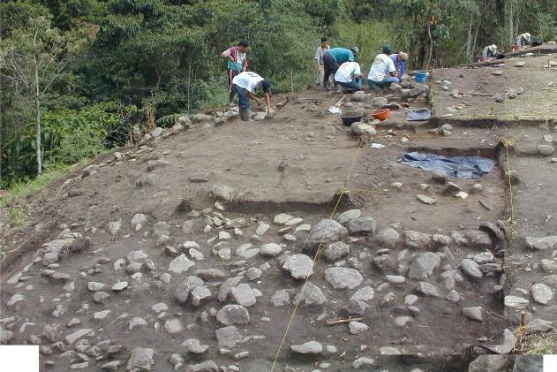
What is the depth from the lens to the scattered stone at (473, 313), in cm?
417.2
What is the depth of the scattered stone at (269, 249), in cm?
503.9
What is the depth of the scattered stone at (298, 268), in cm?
477.3
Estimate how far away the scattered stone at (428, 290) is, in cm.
443.0
